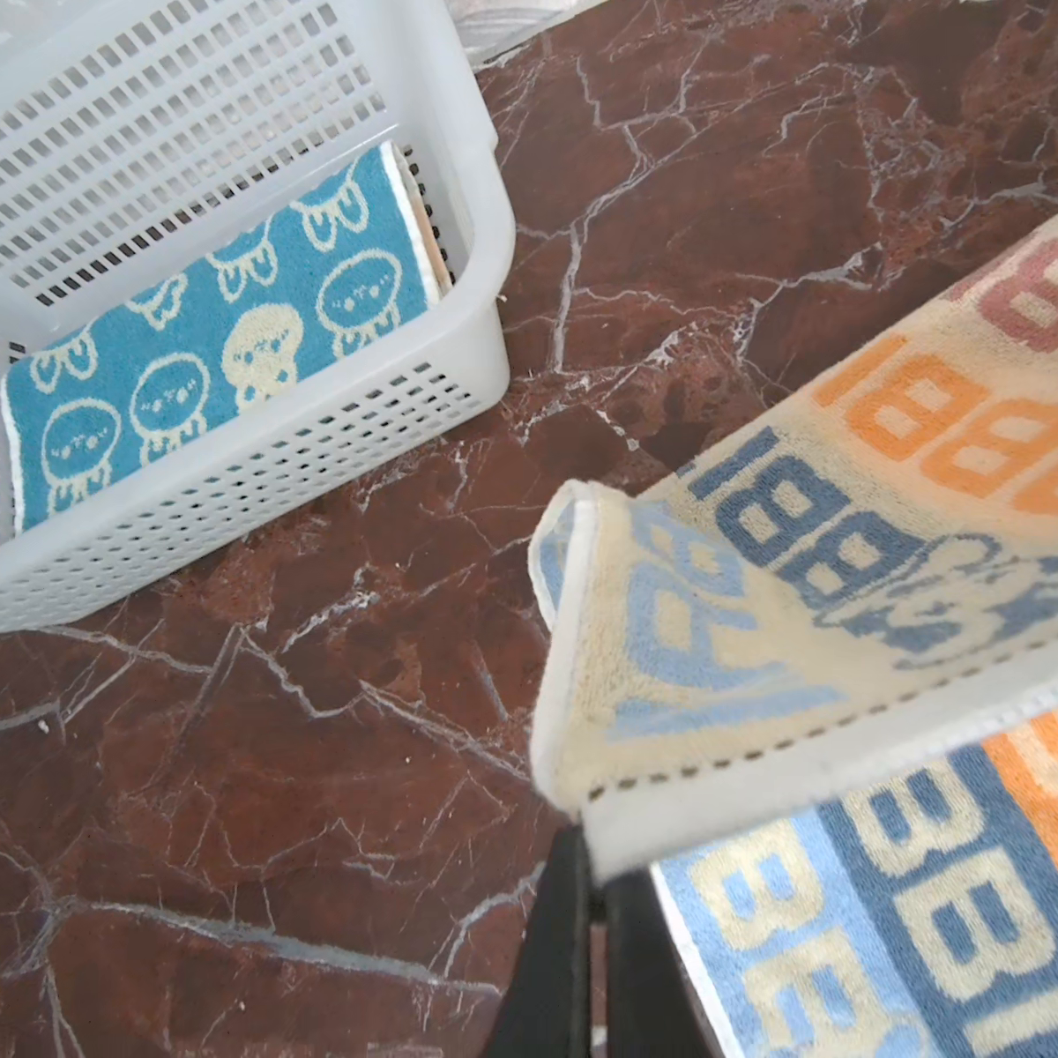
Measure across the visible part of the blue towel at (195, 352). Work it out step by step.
Actual size: about 26.2 cm
Edges: (13, 462), (422, 216)
Size in the image = sqrt((422 - 13)^2 + (462 - 216)^2) = 477 px
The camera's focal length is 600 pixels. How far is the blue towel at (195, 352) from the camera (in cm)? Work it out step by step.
Distance = focal length * actual size / size in the image = 600 * 26.2 / 477 = 33.0 cm
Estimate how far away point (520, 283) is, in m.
0.316
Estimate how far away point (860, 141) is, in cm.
29.0
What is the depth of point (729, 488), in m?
0.243
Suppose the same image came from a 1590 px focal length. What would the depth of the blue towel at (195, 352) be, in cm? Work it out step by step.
Distance = focal length * actual size / size in the image = 1590 * 26.2 / 477 = 87.3 cm
